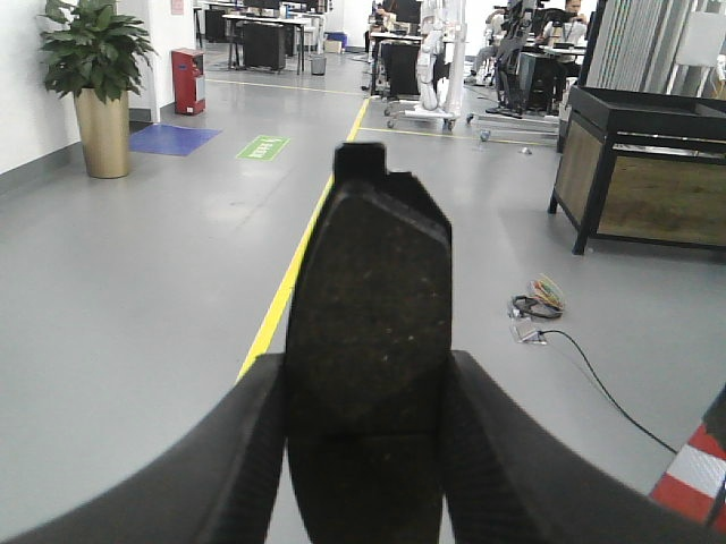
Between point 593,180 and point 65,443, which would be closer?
point 65,443

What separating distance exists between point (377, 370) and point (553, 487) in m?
0.05

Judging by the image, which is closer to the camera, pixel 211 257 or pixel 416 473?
pixel 416 473

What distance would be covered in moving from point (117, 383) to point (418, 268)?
1.78 m

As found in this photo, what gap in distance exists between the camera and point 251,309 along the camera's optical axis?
211.8cm

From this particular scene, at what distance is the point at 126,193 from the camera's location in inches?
126.67

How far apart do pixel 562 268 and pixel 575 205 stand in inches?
17.38

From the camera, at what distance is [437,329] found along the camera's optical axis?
0.374 feet

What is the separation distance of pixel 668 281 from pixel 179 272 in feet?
7.27

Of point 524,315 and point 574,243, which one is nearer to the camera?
point 524,315

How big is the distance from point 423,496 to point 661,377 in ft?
6.95

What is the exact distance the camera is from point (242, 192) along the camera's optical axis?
3.35 metres

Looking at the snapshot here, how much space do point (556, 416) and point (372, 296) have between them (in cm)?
177.1

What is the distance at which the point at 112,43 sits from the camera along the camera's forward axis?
3.11 m

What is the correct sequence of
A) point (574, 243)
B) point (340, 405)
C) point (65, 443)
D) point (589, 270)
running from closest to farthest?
point (340, 405)
point (65, 443)
point (589, 270)
point (574, 243)

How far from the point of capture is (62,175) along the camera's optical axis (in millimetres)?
3442

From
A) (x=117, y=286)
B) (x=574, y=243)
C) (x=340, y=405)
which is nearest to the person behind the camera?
(x=340, y=405)

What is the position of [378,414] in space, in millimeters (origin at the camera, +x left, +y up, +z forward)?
(-4, -33, 115)

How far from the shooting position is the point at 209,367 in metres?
1.78

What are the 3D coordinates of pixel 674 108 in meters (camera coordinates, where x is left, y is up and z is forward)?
(-1.647, 0.771, 2.970)

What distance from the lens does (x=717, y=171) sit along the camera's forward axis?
2619mm

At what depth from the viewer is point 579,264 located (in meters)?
2.76

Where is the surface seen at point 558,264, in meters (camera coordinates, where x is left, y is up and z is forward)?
(-0.962, -0.050, 2.739)
